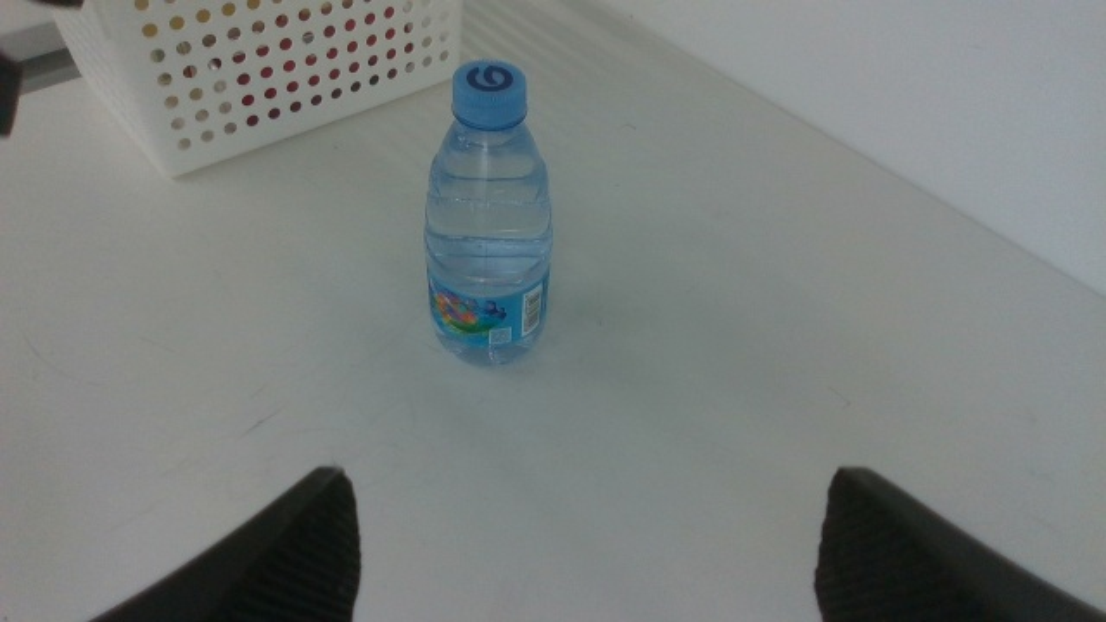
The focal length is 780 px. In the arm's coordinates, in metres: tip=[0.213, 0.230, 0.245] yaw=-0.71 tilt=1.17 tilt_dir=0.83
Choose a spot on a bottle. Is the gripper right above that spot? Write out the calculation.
Bottle: at (489, 218)
Spot straight below the gripper: below the picture
Error right in the picture ≈ -0.028 m
Error up in the picture ≈ 0.220 m
Picture right, in the arm's axes = (cos(yaw), sin(yaw)) = (cos(-0.71), sin(-0.71)) = (0.758, -0.652)
Picture up, in the arm's axes = (-sin(yaw), cos(yaw)) = (0.652, 0.758)
Move = error right × picture right + error up × picture up = -0.028 × (0.758, -0.652) + 0.220 × (0.652, 0.758) = (0.122, 0.185) m
Target = tip + move = (0.213, 0.230) + (0.122, 0.185) = (0.335, 0.415) m
Length of the move = √(0.122² + 0.185²) = 0.222 m
Lined up (within 0.02 m)? 0.222 ≥ 0.02, so no
